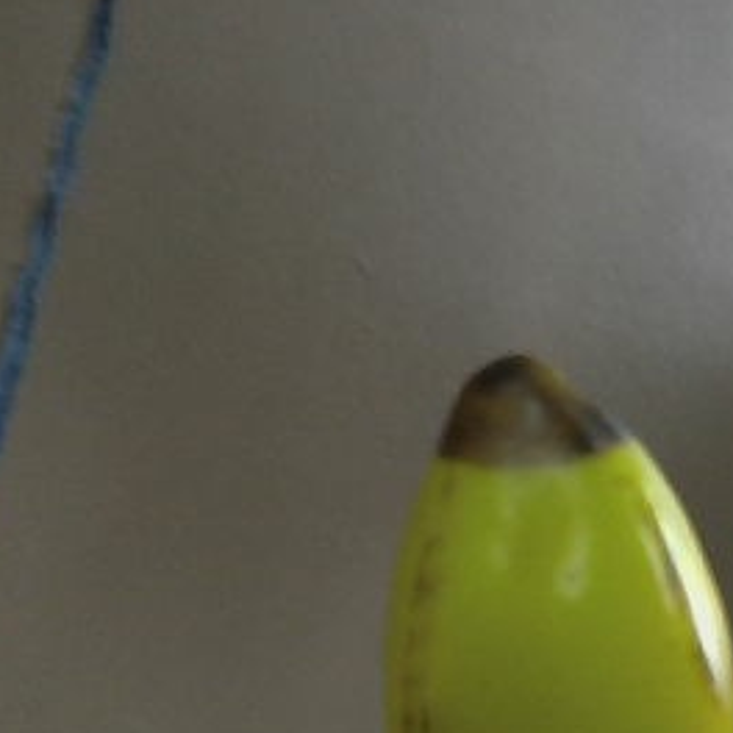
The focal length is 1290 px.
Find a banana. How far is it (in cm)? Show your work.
Pixel: (559, 653)
Edges: (390, 630), (728, 630)
Apparent size = 728 - 390 = 338 px
Real size ≈ 3.6 cm
Depth = focal length * real size / apparent size = 1290 * 3.6 / 338 = 13.7 cm
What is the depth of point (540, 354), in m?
0.503
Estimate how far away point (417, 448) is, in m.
0.469
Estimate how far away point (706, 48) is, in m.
0.541
